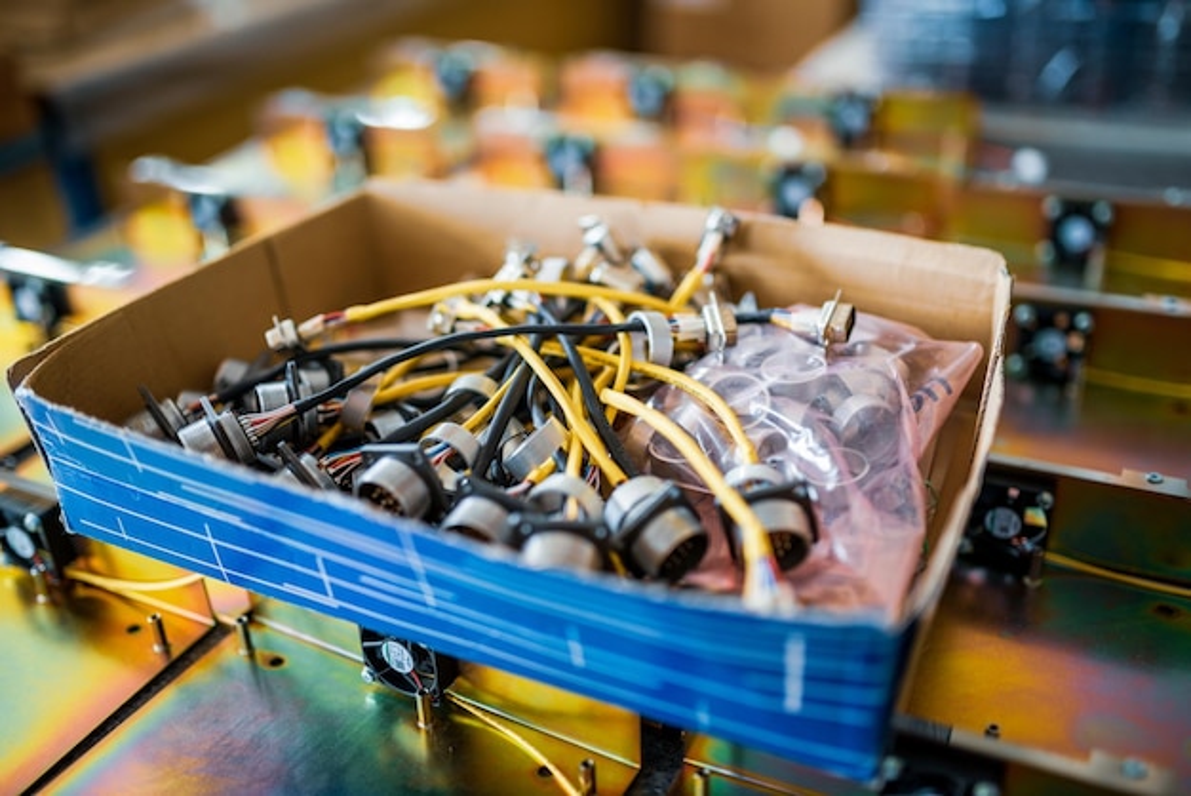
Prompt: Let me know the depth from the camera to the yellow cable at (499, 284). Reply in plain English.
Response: About 27.0 inches.

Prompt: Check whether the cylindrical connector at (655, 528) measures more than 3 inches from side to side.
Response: No.

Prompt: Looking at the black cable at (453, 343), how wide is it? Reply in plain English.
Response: 0.2 inches, roughly.

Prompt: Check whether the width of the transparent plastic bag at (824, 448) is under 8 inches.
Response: Yes.

